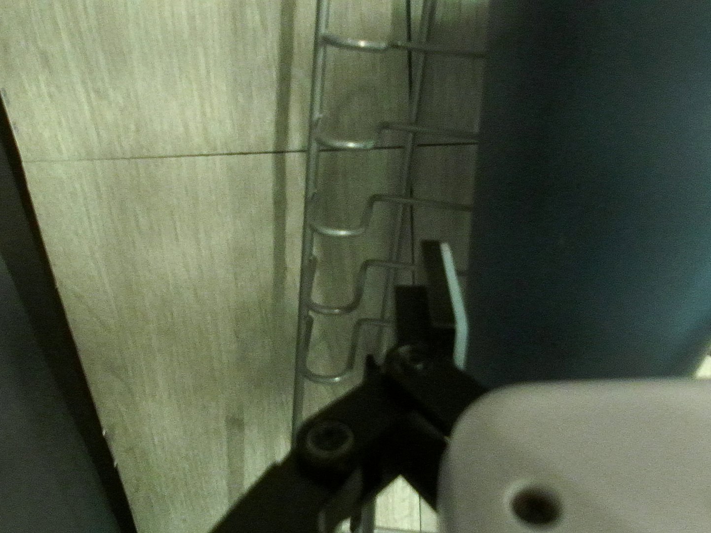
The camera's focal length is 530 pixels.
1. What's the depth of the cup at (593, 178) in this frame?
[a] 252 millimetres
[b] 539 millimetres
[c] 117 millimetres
[c] 117 millimetres
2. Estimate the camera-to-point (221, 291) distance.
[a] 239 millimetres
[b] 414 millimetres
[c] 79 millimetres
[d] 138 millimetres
[a] 239 millimetres
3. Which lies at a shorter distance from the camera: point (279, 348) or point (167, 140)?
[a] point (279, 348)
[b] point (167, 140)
[b] point (167, 140)
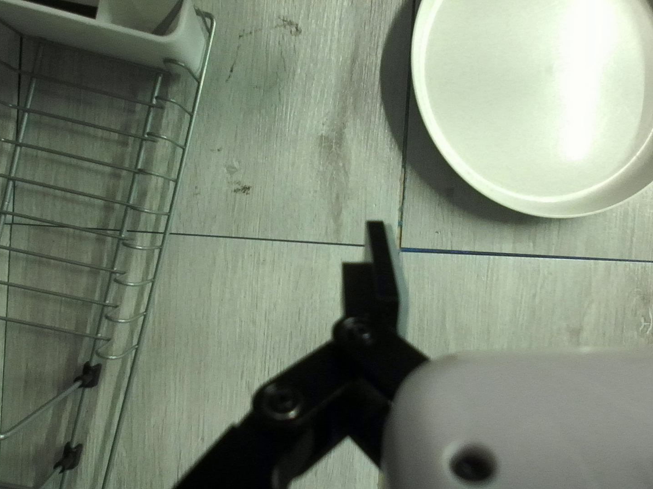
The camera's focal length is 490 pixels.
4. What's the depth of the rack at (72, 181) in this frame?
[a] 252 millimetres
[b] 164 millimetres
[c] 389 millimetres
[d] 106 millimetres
[c] 389 millimetres
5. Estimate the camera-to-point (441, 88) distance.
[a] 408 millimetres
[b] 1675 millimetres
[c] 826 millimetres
[a] 408 millimetres
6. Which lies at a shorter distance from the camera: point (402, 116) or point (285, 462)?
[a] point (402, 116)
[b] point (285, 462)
[b] point (285, 462)
